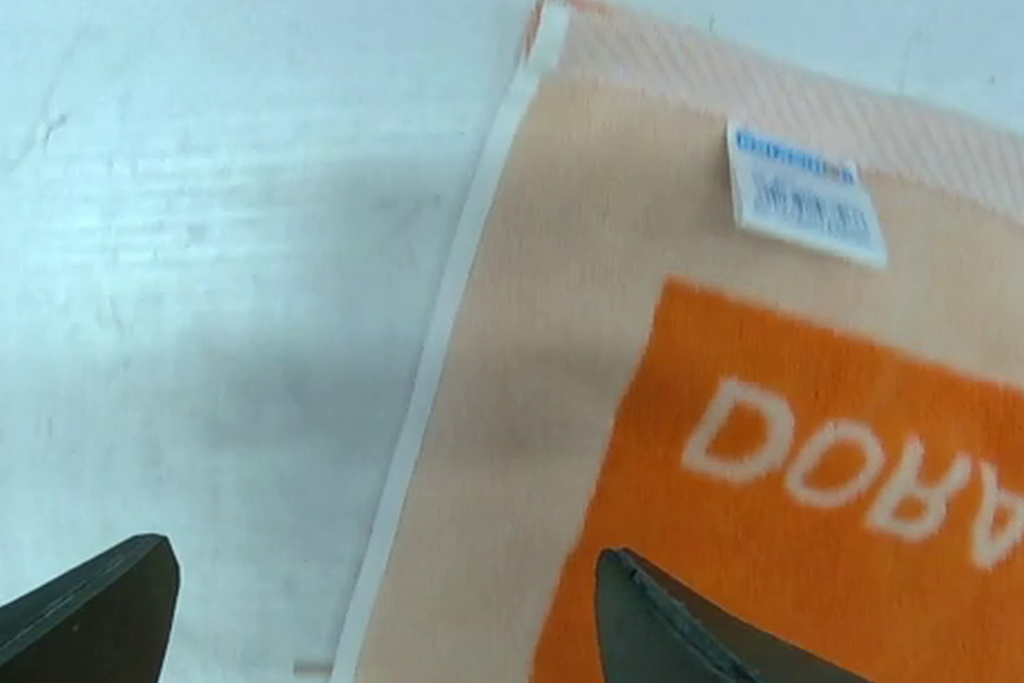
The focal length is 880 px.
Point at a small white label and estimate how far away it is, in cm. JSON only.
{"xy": [795, 195], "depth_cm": 21.5}
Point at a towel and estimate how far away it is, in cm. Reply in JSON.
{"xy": [868, 451], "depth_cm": 23.1}
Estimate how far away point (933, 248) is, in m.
0.22
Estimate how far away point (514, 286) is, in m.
0.22
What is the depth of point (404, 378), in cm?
22.1
